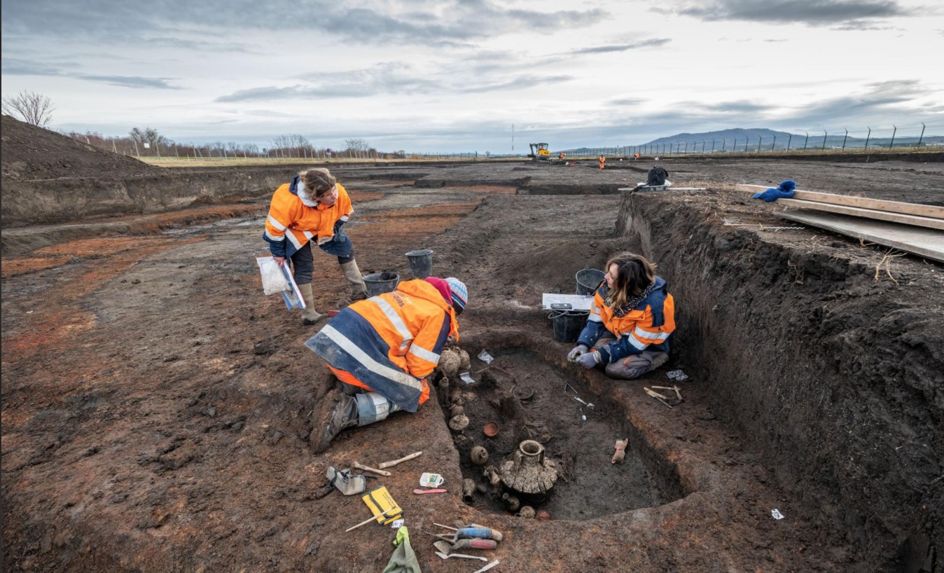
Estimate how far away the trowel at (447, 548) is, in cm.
251.4
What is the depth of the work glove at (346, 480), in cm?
293.9
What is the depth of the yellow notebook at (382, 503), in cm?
280.7
